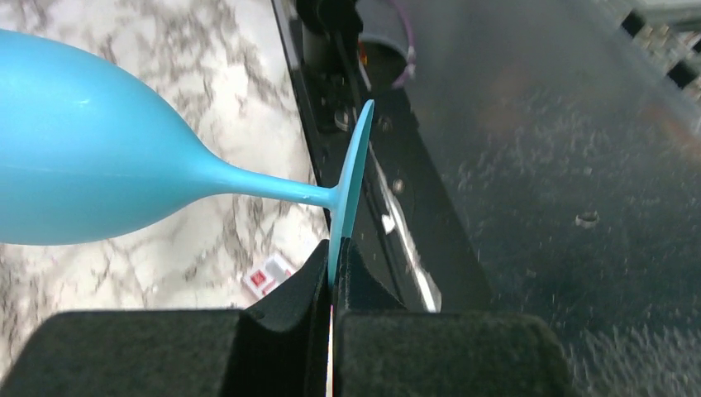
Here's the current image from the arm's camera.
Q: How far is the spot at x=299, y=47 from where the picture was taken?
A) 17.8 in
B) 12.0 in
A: A
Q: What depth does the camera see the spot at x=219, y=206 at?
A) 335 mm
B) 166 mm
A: A
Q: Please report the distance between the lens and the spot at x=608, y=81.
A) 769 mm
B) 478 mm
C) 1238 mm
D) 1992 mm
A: B
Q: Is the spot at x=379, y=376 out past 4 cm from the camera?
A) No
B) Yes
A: A
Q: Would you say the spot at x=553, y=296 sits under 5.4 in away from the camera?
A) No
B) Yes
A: A
